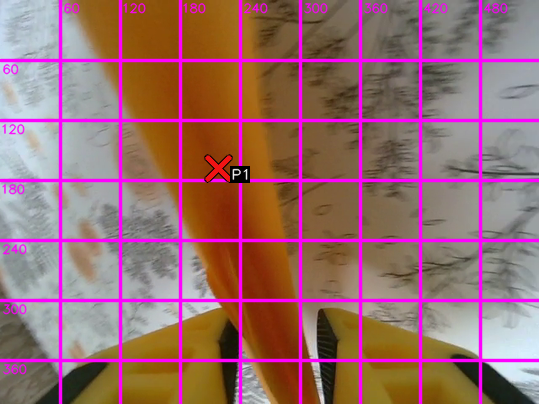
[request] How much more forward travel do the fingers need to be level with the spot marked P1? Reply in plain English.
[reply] The spot marked P1: 0.038 metres.
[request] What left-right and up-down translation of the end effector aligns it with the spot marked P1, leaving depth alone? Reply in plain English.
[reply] Shift 0.021 metres left and 0.033 metres up.
